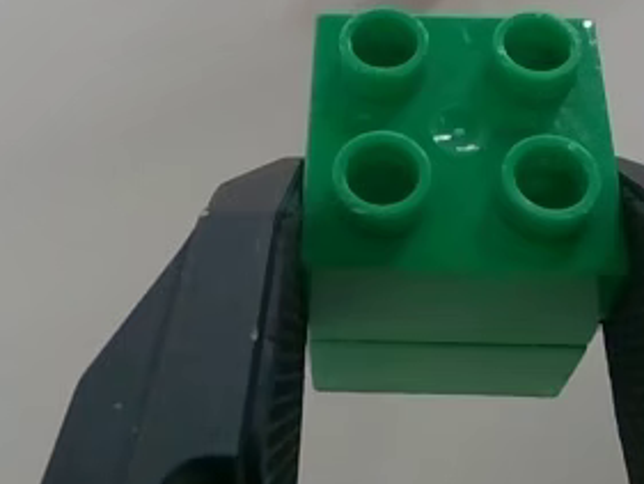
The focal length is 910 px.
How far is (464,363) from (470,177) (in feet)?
0.083

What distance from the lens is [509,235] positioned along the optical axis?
0.087 metres

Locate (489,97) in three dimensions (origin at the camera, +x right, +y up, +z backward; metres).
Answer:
(0.018, 0.015, -0.094)

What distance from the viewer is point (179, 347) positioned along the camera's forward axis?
69 millimetres

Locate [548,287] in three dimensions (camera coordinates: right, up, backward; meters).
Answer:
(0.022, -0.004, -0.088)

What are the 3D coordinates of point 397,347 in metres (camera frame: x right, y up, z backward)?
(0.009, -0.012, -0.103)

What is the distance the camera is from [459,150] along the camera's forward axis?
92 millimetres

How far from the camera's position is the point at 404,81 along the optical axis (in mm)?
92

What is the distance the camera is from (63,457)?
0.066 m

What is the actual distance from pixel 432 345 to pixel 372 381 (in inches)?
0.45

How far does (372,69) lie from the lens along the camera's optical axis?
9.2 cm

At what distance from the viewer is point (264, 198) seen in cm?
8.5

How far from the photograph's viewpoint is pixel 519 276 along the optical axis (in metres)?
0.086

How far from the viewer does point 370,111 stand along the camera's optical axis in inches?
3.72
